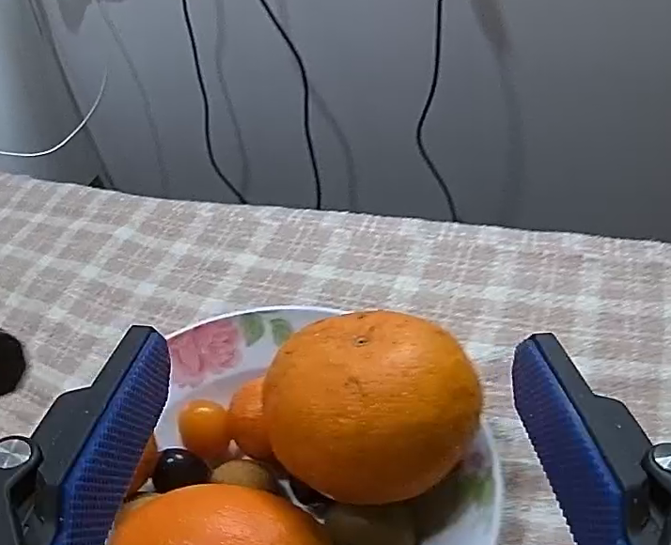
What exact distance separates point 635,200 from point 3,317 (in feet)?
1.707

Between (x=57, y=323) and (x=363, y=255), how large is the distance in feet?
0.634

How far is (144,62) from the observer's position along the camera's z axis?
0.554 metres

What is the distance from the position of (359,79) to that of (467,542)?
1.332ft

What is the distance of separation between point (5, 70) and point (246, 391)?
20.13 inches

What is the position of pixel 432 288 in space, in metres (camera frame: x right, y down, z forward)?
(0.052, 0.009, 0.306)

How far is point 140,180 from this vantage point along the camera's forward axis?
27.19 inches

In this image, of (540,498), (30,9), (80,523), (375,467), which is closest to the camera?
(80,523)

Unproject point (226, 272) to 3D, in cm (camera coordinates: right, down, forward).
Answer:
(-6.5, 0.0, 34.2)

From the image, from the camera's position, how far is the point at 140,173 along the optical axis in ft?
2.235

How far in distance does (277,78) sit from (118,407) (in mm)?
469

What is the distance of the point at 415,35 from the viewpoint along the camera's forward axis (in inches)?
17.31

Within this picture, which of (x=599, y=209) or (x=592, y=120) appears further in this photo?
(x=599, y=209)

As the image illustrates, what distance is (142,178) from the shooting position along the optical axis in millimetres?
686

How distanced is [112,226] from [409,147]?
0.277 m

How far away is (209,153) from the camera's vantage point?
61.5 cm

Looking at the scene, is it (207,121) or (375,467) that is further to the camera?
(207,121)

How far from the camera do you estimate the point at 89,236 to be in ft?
1.267

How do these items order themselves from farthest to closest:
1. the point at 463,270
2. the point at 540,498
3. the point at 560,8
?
the point at 560,8 → the point at 463,270 → the point at 540,498

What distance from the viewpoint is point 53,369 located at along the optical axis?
30.5 centimetres

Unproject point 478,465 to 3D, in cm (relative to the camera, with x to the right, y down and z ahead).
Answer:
(5.1, 7.1, 19.9)

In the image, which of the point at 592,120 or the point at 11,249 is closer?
the point at 11,249

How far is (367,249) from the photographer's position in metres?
0.337
